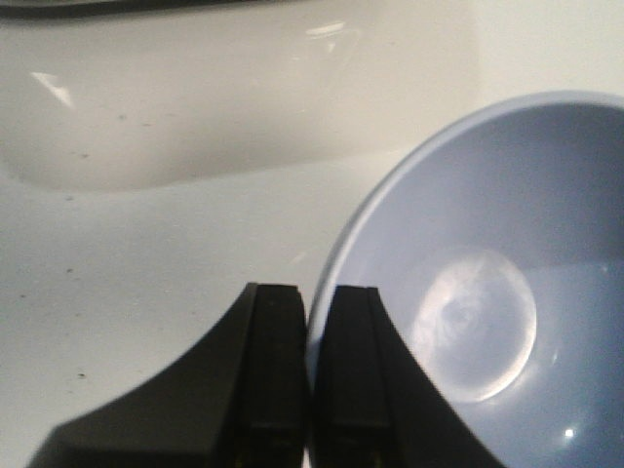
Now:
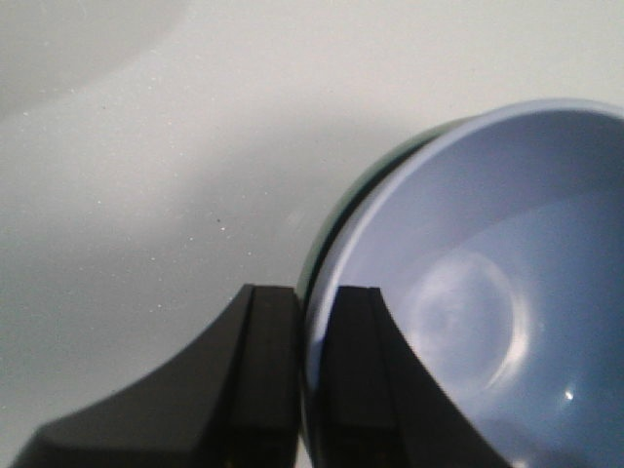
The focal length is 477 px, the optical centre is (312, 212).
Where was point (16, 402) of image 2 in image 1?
hidden
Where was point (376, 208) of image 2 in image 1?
moved
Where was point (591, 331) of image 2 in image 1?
out of view
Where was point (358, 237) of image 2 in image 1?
moved
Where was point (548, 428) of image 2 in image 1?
out of view
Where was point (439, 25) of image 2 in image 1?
out of view
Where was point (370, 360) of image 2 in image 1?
on the gripper
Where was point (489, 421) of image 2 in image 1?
out of view
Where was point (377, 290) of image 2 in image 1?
on the gripper
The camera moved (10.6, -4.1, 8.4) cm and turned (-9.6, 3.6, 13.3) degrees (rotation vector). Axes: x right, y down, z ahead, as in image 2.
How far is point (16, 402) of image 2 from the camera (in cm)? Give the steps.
Match in image 1: hidden, so can't triangulate
Depth ≈ 17.2 cm
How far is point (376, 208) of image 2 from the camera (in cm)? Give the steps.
Match in image 1: it moved, so can't triangulate
Depth ≈ 12.6 cm
